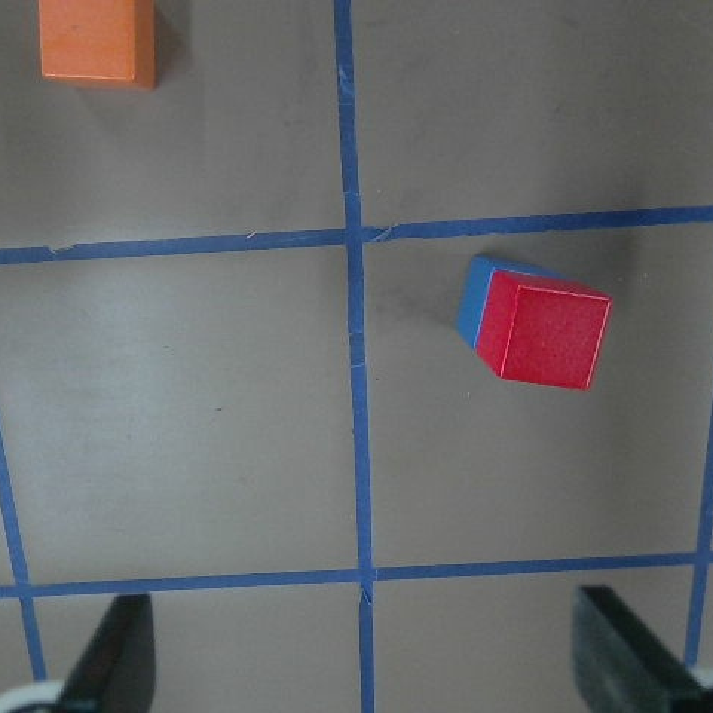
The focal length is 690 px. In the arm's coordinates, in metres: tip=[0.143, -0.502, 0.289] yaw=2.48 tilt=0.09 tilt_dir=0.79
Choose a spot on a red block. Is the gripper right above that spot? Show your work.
Red block: pixel (544, 323)
Going straight down, the gripper lands at: (330, 356)
Offset right in the image: about 0.105 m
Offset up in the image: about 0.034 m
Image right, in the arm's axes = (cos(yaw), sin(yaw)) = (cos(2.48), sin(2.48)) = (-0.789, 0.614)
Image up, in the arm's axes = (-sin(yaw), cos(yaw)) = (-0.614, -0.789)
Move = offset right * image right + offset up * image up = 0.105 * (-0.789, 0.614) + 0.034 * (-0.614, -0.789) = (-0.104, 0.038) m
Goal = tip + move = (0.143, -0.502) + (-0.104, 0.038) = (0.039, -0.464) m
Distance to move = sqrt((-0.104)^2 + 0.038^2) = 0.111 m
Lined up (within 0.02 m)? 0.111 >= 0.02, so no
